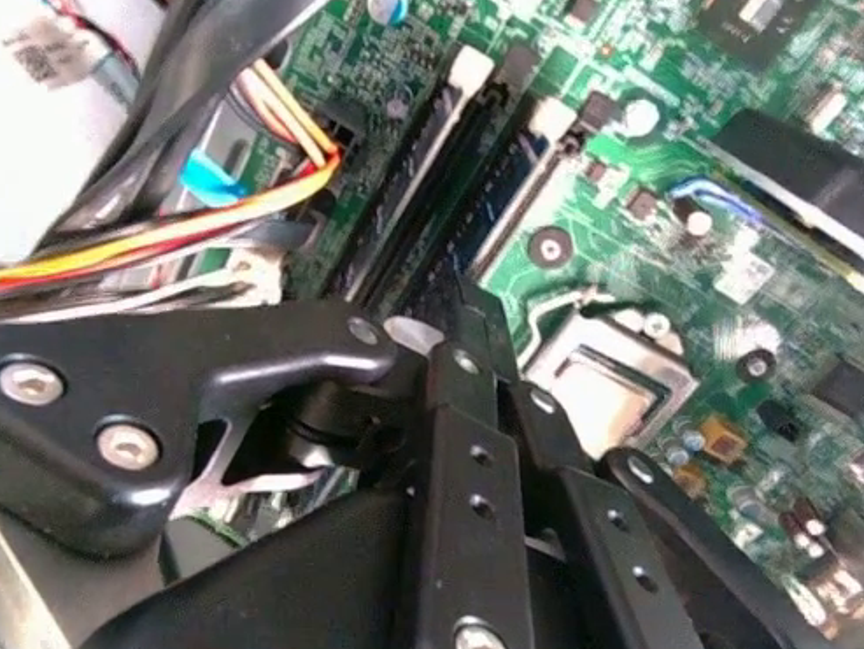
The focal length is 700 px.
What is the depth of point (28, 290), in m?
0.135
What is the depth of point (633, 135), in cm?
17.0
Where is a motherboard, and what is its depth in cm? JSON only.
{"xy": [694, 155], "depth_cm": 17.3}
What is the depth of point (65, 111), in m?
0.180
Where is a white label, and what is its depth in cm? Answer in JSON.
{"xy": [745, 278], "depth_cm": 19.0}
